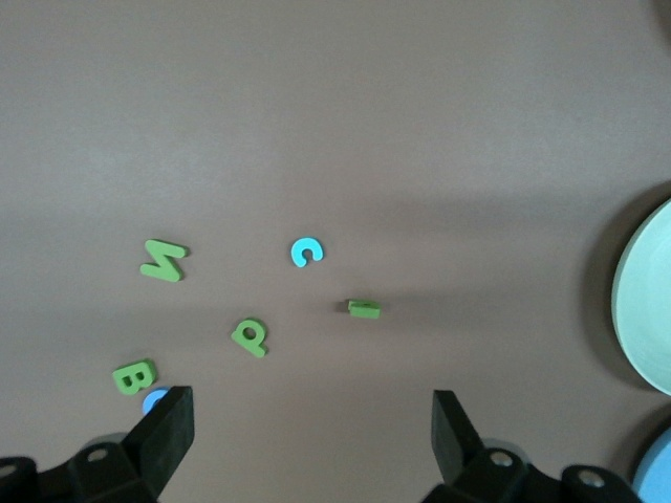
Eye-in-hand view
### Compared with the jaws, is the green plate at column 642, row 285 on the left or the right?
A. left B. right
B

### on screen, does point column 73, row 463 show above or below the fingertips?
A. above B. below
B

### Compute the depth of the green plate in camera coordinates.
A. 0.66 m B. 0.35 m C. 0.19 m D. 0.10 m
B

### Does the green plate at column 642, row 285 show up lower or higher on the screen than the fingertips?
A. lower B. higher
B

